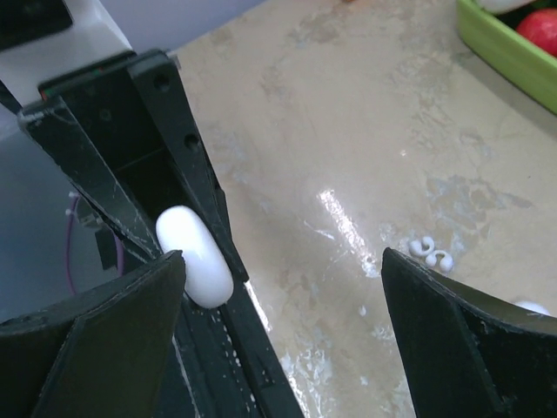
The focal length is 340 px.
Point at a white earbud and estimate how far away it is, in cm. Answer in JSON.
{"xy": [422, 247], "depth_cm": 38.8}
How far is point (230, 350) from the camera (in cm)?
38.9
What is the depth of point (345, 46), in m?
0.56
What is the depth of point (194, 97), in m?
0.58
